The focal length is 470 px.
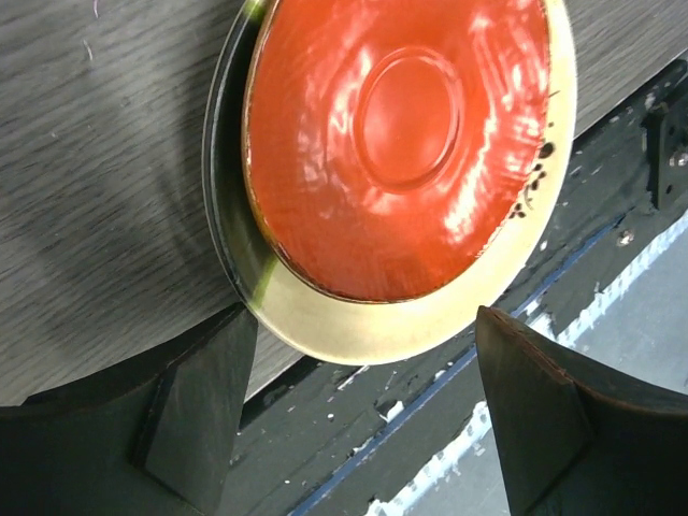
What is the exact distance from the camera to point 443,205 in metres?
0.161

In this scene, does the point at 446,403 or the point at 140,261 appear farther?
the point at 446,403

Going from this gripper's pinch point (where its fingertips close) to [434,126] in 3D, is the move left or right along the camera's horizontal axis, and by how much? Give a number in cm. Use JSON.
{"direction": "right", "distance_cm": 2.4}

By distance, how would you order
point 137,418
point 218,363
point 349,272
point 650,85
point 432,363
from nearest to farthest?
point 137,418 < point 218,363 < point 349,272 < point 432,363 < point 650,85

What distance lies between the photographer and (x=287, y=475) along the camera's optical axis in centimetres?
19.6

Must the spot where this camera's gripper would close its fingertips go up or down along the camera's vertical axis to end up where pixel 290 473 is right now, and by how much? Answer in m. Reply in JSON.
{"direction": "down", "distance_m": 0.072}

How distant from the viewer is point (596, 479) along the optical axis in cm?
6.9

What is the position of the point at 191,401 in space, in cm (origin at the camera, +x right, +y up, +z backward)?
(-3.2, -3.1, -10.1)

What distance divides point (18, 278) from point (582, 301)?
0.276 m

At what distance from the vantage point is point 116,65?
0.380ft

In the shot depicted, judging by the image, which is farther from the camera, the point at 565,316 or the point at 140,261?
the point at 565,316

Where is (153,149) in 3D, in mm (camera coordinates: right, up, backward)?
(-51, 29, -127)

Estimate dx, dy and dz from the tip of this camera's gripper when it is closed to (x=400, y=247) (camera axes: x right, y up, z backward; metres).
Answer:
(0.013, 0.022, -0.009)

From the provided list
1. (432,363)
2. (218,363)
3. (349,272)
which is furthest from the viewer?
(432,363)

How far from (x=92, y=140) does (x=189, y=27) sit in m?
0.038

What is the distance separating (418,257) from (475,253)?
2.6 centimetres

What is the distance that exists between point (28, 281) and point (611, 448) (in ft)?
0.440

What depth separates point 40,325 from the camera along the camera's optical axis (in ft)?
0.418

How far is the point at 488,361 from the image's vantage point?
13.4 cm

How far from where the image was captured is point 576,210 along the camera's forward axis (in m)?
0.241

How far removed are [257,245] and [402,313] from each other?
6.5cm

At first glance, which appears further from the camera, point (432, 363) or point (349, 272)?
point (432, 363)

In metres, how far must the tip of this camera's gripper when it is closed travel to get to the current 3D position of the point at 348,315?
0.011

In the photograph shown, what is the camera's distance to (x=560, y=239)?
0.243 metres

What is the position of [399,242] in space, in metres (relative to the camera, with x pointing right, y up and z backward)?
(0.019, 0.005, -0.157)

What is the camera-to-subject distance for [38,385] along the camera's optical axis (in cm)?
13.2

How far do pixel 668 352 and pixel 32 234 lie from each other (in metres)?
0.466
